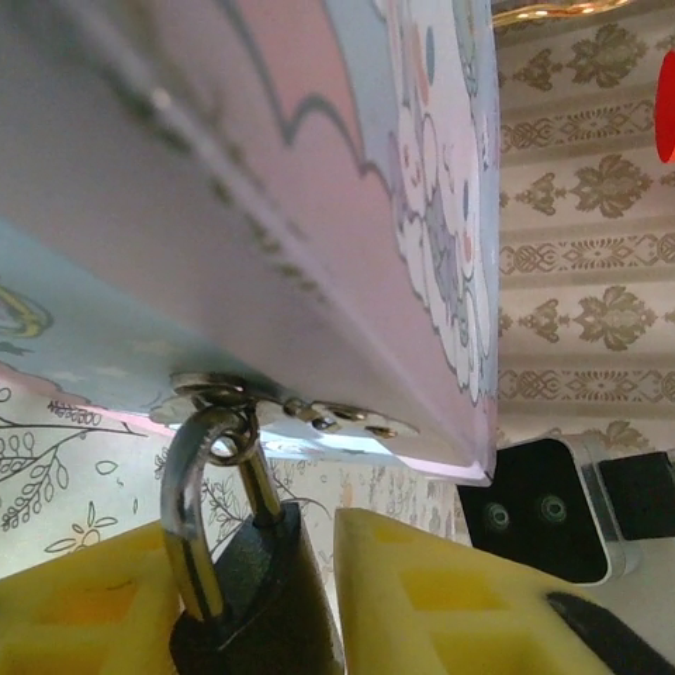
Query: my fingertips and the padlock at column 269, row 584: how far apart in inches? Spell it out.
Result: one inch
